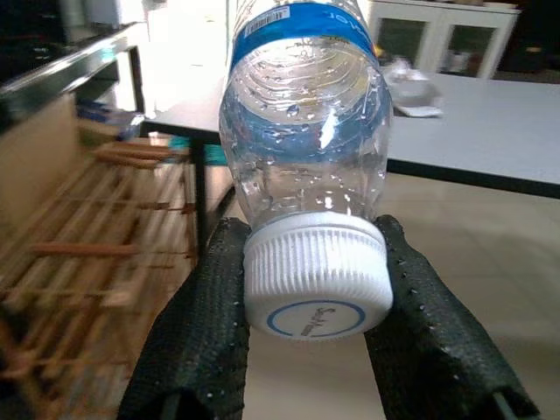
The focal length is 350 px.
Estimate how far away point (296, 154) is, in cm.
8.8
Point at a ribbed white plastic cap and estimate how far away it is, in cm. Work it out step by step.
Pixel: (318, 284)
Edges: (245, 283), (386, 269)
Span in the image = sqrt((386 - 245)**2 + (283 - 269)**2) = 142 px
Actual span ~ 2.7 cm
Depth = focal length * actual span / span in the image = 350 * 2.7 / 142 = 6.7 cm
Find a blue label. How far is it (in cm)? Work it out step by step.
Pixel: (300, 19)
Edges: (235, 39), (365, 28)
Span in the image = sqrt((365 - 235)**2 + (39 - 28)**2) = 130 px
Actual span ~ 4.1 cm
Depth = focal length * actual span / span in the image = 350 * 4.1 / 130 = 11.0 cm
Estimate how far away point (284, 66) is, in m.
0.099
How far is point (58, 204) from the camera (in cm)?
69.4
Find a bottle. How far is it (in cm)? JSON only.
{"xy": [292, 171], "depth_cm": 8.6}
